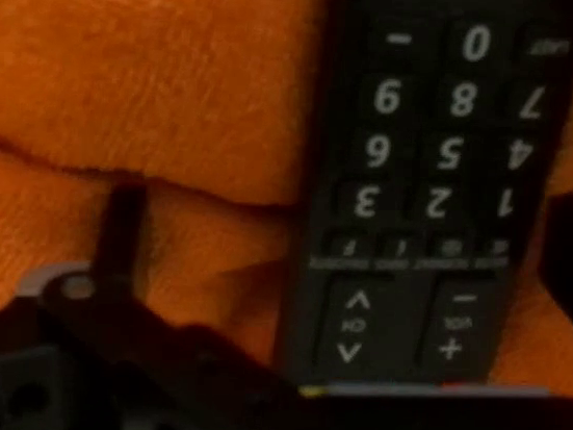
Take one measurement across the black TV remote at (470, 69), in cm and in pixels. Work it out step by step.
True size ≈ 4.6 cm
Edges: (325, 45), (572, 87)
Size in pixels = √((572 - 325)² + (87 - 45)²) = 251 px
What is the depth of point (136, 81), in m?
0.127
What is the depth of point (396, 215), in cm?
14.4
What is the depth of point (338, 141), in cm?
13.6
